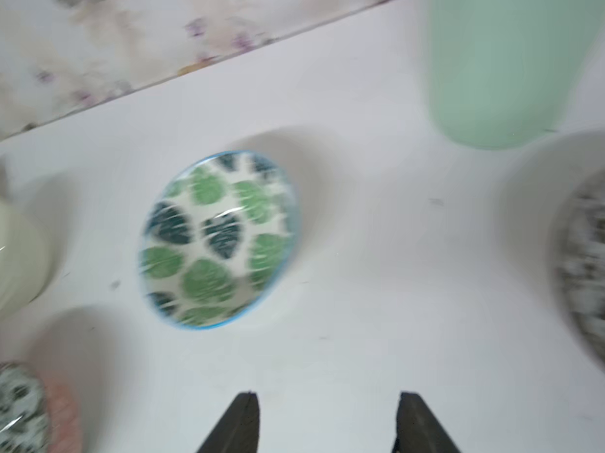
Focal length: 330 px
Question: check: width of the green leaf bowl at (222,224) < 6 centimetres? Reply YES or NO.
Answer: NO

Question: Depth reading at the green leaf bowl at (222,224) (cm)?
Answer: 28.3

